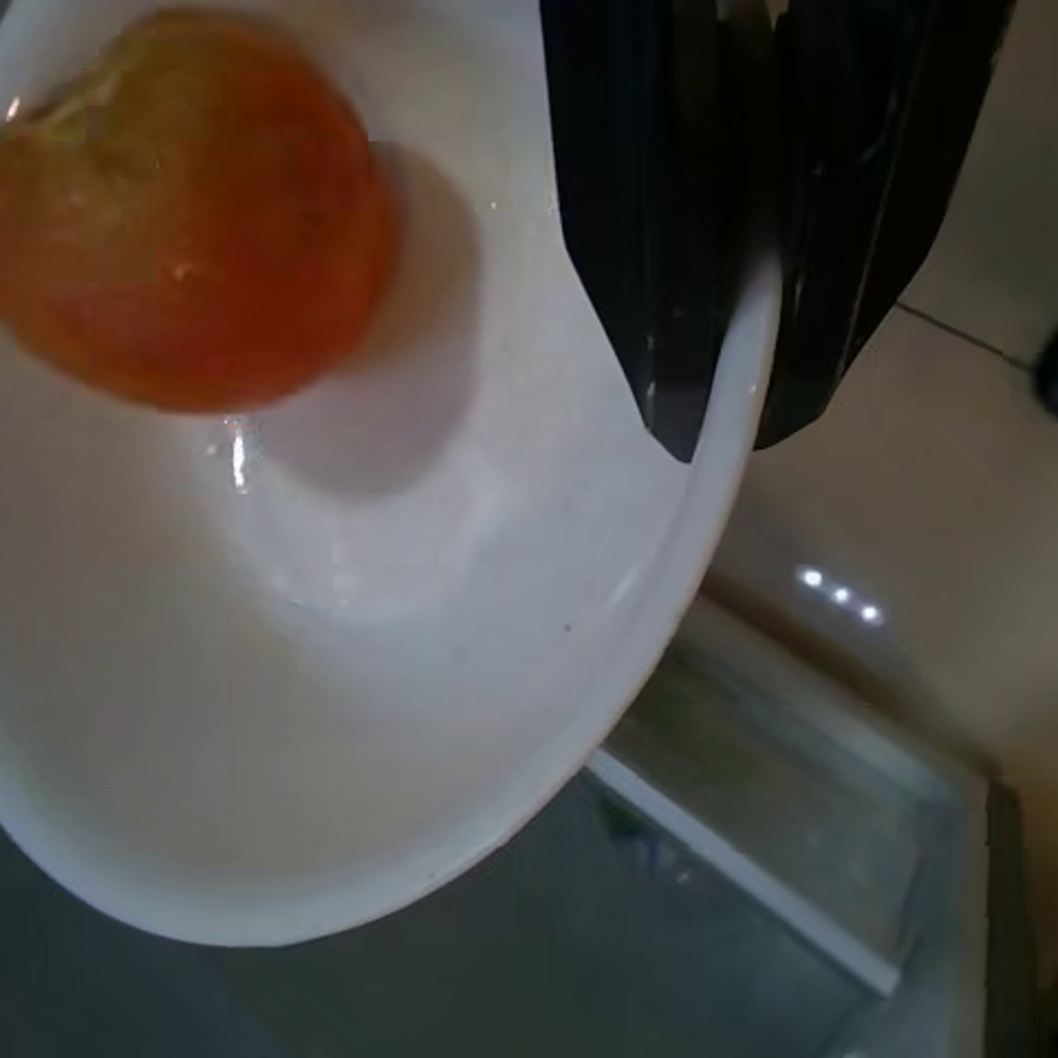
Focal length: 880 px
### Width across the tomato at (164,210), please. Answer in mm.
About 56 millimetres.

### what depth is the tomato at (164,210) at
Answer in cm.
About 10.7 centimetres.

